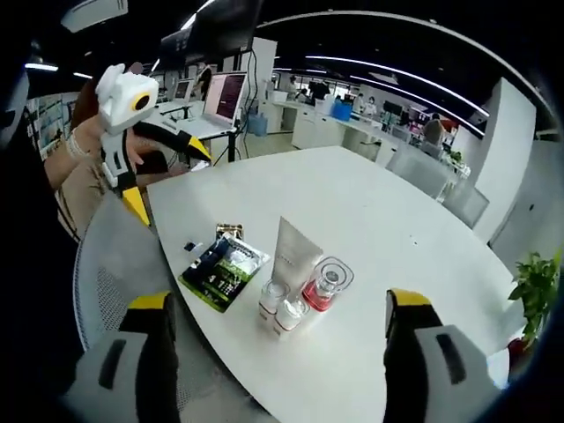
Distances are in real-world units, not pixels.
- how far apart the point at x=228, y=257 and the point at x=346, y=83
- 598.5cm
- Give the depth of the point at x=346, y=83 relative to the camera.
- 435.9cm
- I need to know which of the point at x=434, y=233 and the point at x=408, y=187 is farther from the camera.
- The point at x=408, y=187
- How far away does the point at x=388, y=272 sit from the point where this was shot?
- 37.9cm
